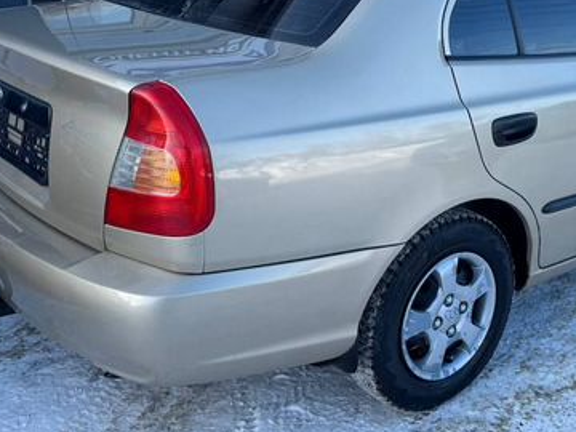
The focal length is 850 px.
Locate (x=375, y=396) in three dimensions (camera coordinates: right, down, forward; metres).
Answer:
(0.28, 0.57, 2.71)

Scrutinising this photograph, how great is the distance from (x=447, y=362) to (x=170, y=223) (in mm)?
1172

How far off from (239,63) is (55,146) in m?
0.56

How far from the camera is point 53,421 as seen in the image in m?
2.85

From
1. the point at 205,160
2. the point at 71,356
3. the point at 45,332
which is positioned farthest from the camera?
the point at 71,356

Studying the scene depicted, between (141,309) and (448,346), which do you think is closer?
(141,309)

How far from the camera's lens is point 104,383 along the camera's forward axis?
304 cm

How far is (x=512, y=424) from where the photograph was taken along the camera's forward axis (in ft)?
9.08

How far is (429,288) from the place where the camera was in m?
2.69

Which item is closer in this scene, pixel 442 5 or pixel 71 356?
pixel 442 5

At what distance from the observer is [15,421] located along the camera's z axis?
9.37 ft

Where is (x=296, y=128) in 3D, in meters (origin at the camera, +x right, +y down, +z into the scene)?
(0.02, -0.23, 2.23)

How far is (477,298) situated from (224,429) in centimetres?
92

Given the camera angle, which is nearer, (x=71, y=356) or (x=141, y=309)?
(x=141, y=309)

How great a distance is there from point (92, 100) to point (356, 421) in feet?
4.38

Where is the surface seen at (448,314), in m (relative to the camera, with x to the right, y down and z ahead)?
(0.52, 0.32, 2.75)

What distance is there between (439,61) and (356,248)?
624mm

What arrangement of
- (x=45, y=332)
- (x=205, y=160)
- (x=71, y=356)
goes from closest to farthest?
(x=205, y=160)
(x=45, y=332)
(x=71, y=356)

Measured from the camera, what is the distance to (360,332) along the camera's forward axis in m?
2.57

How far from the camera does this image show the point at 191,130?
2118mm

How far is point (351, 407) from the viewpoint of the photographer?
9.50 ft

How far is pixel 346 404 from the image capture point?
2.91 metres

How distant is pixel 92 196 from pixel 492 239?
126 centimetres
